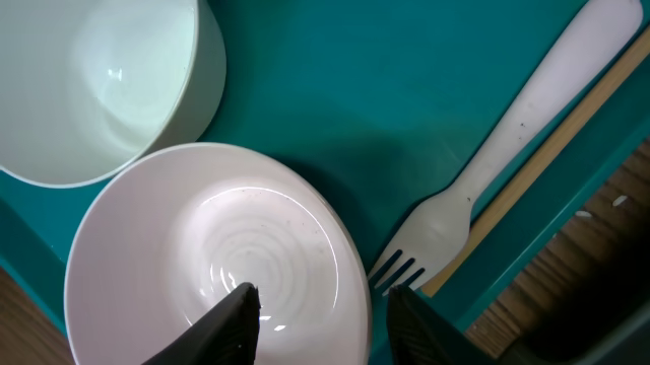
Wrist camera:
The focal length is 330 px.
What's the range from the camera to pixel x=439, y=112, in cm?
14.9 centimetres
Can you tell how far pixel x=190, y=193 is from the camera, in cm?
14.9 centimetres
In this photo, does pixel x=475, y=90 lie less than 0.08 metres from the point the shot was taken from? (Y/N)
N
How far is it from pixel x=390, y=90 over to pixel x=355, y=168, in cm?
4.0 centimetres
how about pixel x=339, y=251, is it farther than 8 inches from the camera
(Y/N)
N
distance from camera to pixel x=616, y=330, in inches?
4.4 inches
